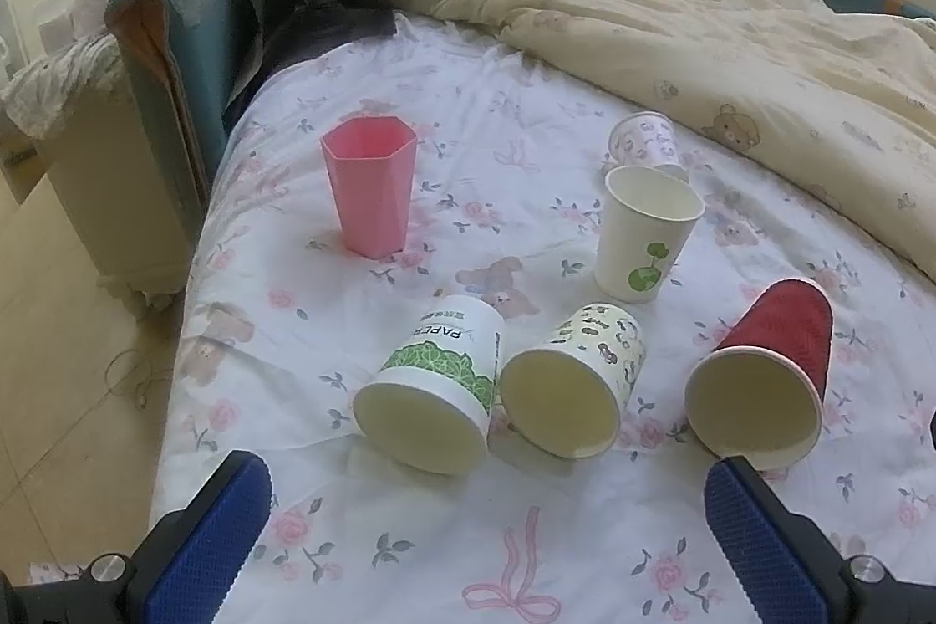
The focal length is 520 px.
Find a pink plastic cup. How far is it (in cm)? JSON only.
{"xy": [367, 185], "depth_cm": 33.4}
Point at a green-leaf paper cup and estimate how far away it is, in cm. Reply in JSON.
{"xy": [433, 393], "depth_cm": 23.0}
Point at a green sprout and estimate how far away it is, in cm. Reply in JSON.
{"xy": [645, 279], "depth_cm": 34.7}
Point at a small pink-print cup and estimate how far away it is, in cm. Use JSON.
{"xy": [641, 140], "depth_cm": 43.4}
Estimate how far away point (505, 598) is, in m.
0.222
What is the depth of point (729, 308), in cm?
36.8
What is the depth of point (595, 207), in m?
0.442
